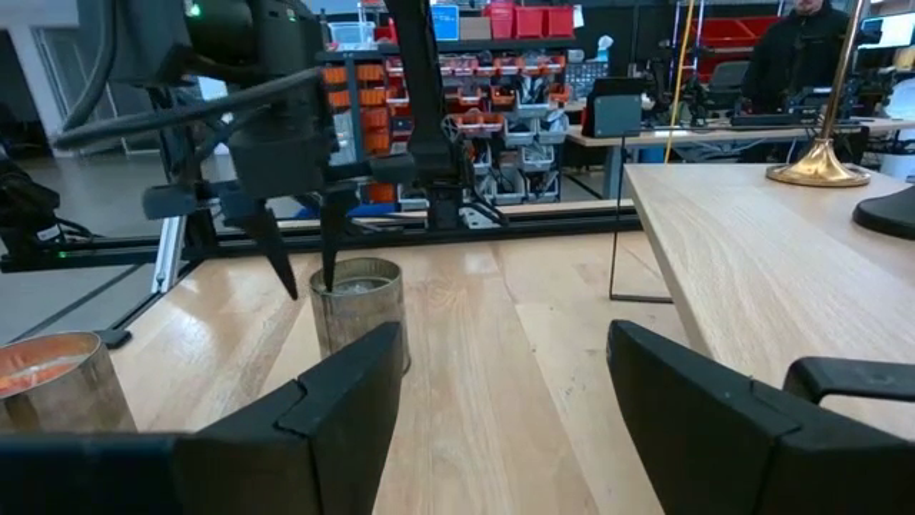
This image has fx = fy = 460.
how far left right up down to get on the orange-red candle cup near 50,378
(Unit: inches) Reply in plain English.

Go 9.5 inches left and 3.9 inches down.

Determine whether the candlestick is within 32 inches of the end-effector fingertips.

yes

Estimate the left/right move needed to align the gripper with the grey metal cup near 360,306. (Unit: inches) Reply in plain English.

Probably 3.3 inches left.

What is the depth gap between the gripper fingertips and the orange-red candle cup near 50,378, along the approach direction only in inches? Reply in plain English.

4.8 inches.

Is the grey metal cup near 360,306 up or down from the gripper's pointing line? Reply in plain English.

Move down.

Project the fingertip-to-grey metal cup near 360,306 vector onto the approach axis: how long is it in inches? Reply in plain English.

Roughly 8.6 inches ahead of the tips.

